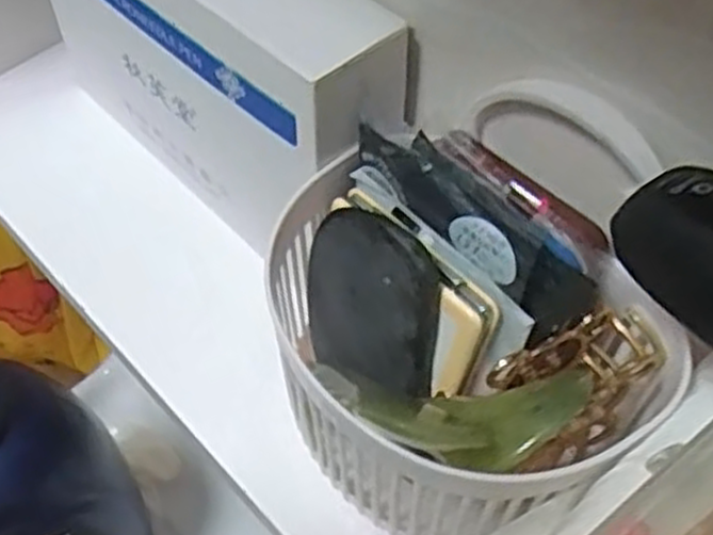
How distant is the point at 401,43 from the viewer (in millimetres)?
264

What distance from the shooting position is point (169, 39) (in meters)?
0.294

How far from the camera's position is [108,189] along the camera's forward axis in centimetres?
42.3

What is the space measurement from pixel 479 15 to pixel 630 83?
0.051 meters

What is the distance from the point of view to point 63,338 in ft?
2.334

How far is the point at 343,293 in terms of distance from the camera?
0.890ft

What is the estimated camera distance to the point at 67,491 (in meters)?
0.458

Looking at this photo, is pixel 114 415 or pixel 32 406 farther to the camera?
pixel 114 415

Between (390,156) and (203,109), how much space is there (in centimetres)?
9.4

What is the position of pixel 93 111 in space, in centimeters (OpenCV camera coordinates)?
(-13.5, -8.0, 41.8)

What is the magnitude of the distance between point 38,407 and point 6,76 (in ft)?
0.596

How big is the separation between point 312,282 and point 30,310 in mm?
484

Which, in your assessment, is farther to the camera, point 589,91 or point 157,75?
point 157,75

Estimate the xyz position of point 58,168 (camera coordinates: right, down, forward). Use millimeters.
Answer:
(-153, -51, 418)

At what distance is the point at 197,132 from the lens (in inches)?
13.02

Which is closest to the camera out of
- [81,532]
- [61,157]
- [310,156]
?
[310,156]

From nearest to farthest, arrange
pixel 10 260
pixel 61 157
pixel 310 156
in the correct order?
pixel 310 156 < pixel 61 157 < pixel 10 260

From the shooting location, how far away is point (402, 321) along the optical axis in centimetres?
25.2

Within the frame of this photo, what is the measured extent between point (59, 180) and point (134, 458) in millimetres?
301

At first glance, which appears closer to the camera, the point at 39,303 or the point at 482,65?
the point at 482,65

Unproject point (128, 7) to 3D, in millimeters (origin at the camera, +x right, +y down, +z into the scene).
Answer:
(-85, -97, 306)

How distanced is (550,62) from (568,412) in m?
0.095

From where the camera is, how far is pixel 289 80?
25.2cm
